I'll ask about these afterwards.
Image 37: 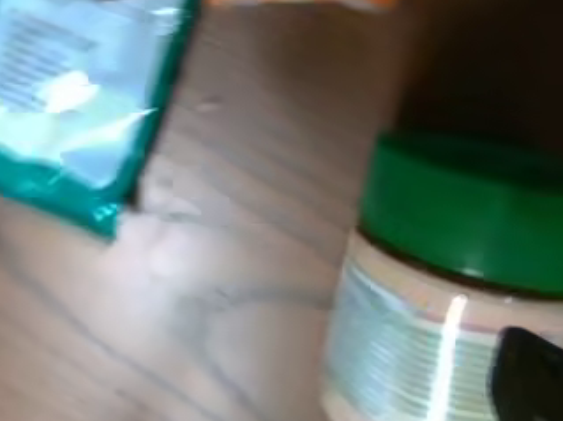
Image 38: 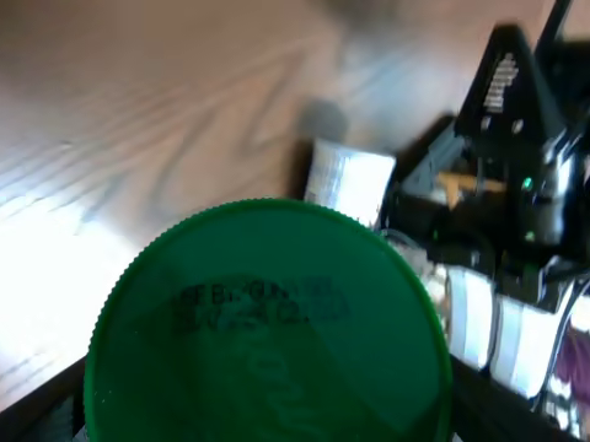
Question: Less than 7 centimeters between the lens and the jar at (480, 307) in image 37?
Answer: No

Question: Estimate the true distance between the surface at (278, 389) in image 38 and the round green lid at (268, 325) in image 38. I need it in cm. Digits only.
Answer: 1.1

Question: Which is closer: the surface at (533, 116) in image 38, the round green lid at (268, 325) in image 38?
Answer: round green lid at (268, 325) in image 38

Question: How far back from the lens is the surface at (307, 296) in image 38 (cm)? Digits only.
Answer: 7.4

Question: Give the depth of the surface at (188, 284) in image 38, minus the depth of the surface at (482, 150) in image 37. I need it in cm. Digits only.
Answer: -10.3

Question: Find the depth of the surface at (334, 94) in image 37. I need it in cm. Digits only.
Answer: 19.2

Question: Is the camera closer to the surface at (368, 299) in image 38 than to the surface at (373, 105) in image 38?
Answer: Yes

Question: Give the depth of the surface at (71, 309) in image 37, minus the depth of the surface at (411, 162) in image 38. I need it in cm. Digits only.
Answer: -32.3

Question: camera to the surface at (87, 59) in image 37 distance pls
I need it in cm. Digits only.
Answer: 17.9

